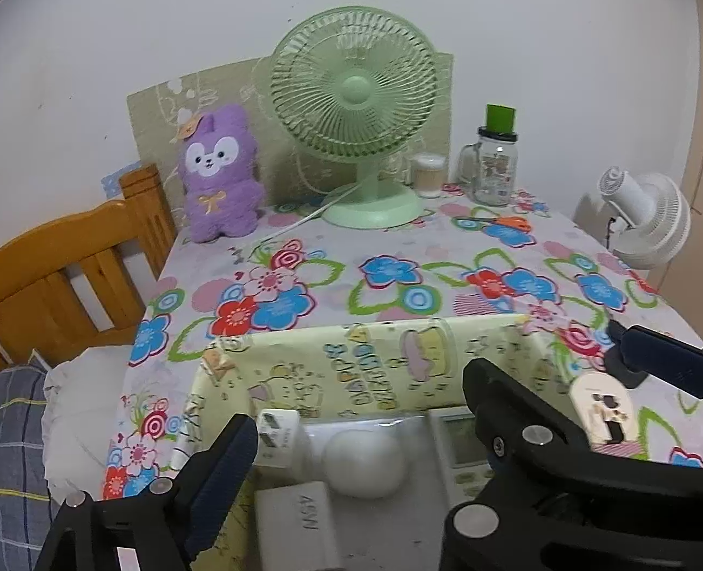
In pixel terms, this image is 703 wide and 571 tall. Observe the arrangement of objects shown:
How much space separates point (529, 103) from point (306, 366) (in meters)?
0.733

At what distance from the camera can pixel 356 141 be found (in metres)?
0.392

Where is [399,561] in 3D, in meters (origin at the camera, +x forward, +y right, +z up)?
(0.144, 0.027, -0.161)

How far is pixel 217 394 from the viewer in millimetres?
167

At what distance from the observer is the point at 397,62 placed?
32.7 cm

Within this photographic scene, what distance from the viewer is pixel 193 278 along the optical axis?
42.3 centimetres

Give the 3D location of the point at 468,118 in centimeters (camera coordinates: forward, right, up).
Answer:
(58.9, 23.0, 35.0)

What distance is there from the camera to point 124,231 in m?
0.508

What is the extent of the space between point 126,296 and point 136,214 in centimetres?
19.2

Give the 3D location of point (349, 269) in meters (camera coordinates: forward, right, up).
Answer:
(0.403, -0.003, 0.020)

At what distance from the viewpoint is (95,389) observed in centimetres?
34.9

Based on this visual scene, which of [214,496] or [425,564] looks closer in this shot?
[214,496]

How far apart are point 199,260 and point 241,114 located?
0.246 meters

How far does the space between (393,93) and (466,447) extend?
14.68 inches

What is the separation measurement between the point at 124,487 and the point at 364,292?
1.019ft

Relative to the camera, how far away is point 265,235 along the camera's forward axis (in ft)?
1.653

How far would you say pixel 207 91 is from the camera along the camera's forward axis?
18.09 inches

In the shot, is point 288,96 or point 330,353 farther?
point 288,96

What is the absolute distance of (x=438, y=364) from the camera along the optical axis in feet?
0.632

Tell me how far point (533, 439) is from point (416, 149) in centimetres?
63.8

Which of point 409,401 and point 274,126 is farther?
point 274,126

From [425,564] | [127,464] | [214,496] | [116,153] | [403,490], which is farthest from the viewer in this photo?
[116,153]

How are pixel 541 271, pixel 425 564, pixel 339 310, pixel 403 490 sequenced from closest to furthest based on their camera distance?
pixel 425 564 < pixel 403 490 < pixel 339 310 < pixel 541 271
